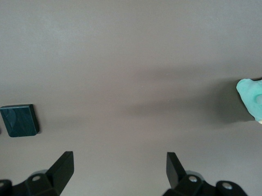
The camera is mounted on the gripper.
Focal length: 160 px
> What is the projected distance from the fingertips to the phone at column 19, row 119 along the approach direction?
237 mm in the pointing direction.
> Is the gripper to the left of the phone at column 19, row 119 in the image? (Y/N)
N
